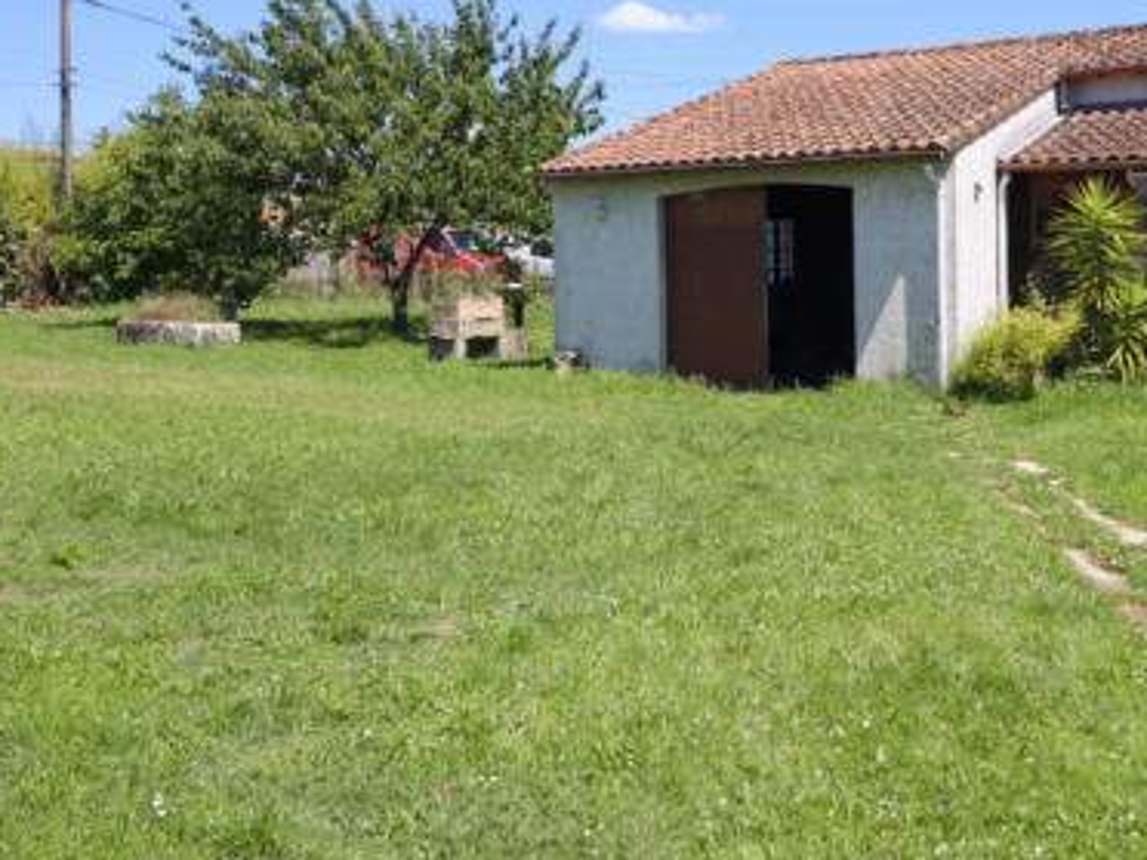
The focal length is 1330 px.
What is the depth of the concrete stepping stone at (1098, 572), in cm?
727.0
